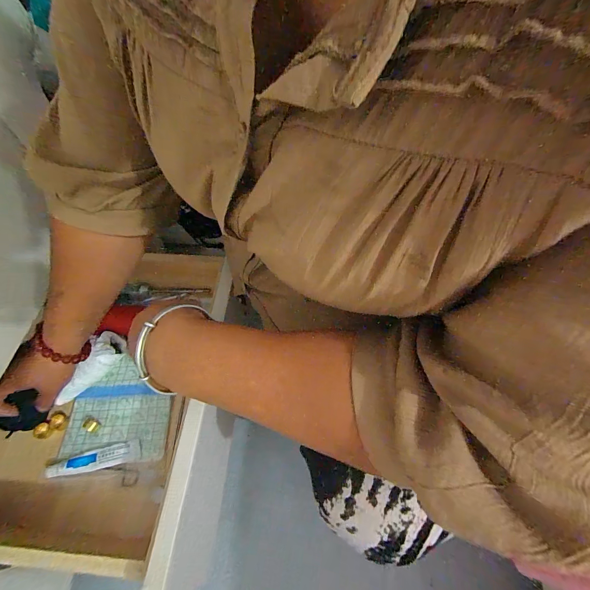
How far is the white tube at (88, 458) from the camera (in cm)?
36.8
